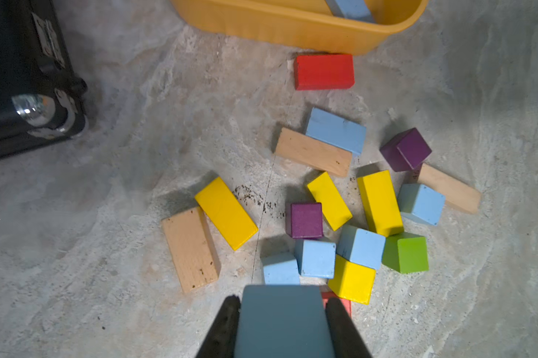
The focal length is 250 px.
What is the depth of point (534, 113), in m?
0.307
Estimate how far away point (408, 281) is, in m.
0.261
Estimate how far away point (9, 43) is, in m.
0.164
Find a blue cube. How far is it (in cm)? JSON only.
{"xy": [284, 329], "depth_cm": 7.9}
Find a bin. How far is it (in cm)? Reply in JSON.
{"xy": [275, 22], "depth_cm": 21.2}
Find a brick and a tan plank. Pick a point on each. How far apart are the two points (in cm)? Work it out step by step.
Brick: at (336, 130), depth ≈ 24.8 cm
Tan plank: at (313, 151), depth ≈ 24.3 cm
Gap across the image ≈ 3.1 cm
Depth gap = 24.8 - 24.3 = 0.5 cm
Distance = sqrt(gap across the image^2 + depth gap^2) = sqrt(3.1^2 + 0.5^2) = 3.1 cm
